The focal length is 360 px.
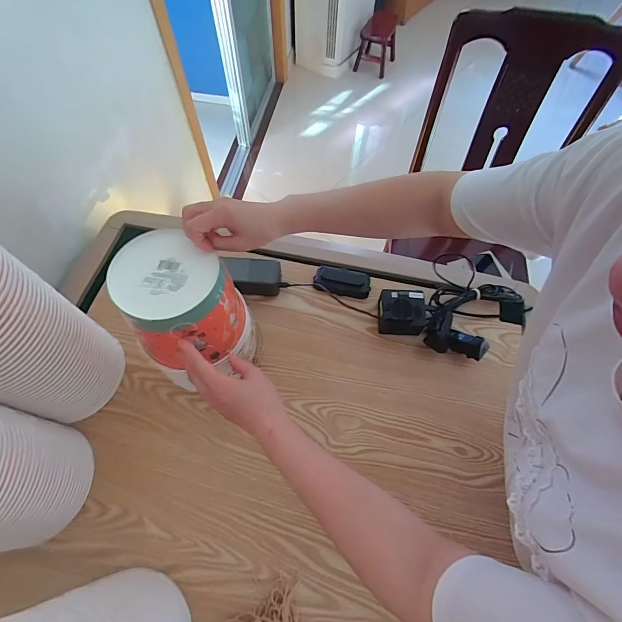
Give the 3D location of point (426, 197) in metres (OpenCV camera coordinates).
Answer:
(0.136, -0.134, 0.423)

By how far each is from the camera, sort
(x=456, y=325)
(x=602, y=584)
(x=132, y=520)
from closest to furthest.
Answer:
(x=602, y=584), (x=132, y=520), (x=456, y=325)

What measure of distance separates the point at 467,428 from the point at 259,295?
43.0 centimetres

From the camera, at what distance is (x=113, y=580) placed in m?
0.44

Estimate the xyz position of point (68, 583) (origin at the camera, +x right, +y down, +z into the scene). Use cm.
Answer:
(-32.0, 35.9, 47.1)

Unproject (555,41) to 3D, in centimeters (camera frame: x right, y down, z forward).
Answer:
(56.7, -62.6, 83.1)

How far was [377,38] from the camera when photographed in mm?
2198

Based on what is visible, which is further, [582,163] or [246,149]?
[246,149]

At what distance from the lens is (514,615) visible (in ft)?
0.76

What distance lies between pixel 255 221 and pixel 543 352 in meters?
0.33

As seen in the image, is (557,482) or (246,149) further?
(246,149)

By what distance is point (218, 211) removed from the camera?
41.2 cm

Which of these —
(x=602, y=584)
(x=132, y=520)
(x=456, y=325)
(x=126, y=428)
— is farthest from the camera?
(x=456, y=325)

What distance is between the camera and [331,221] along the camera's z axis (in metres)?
0.45

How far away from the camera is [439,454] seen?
56.8cm

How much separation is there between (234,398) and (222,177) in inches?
67.96

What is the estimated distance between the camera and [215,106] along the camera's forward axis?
6.846ft

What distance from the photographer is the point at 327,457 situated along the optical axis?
0.37 meters

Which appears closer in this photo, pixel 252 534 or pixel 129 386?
pixel 252 534

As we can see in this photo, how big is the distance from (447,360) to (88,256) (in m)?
0.77

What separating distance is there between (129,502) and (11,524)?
135mm

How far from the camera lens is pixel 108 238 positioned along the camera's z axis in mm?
777

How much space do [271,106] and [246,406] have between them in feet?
7.19
